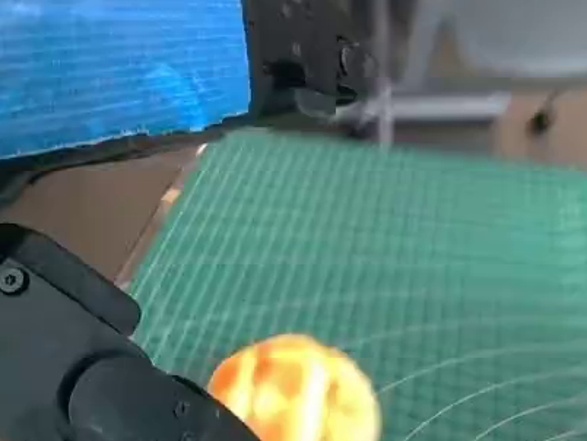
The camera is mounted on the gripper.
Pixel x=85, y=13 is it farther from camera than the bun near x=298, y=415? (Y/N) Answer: N.
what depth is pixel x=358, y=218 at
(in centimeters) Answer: That's 37.4 cm.
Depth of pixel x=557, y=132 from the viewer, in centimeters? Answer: About 135.2 cm from the camera.
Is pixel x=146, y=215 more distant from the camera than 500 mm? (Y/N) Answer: N.
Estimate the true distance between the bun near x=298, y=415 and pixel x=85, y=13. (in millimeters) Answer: Around 200 mm.
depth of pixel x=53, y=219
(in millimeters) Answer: Maybe 382 mm.
